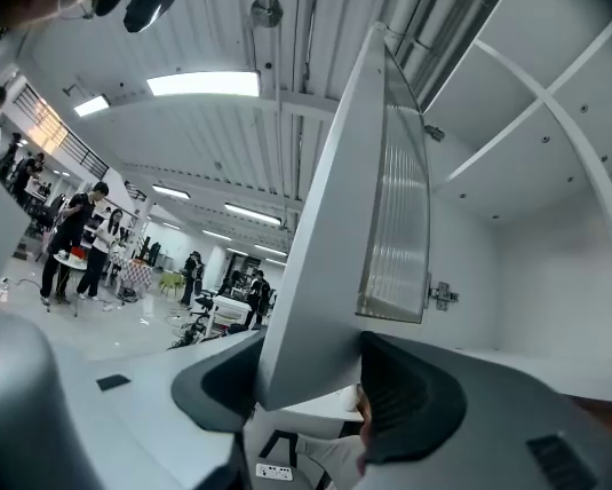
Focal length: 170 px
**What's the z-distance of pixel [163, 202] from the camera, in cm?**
Estimated at 415.0 centimeters.

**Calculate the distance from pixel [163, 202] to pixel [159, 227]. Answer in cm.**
102.2 centimeters

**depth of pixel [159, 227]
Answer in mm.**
Its depth is about 4664 millimeters.

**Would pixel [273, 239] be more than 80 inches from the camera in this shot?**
Yep

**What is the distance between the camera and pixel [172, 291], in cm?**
Looks like 414.8 centimeters.

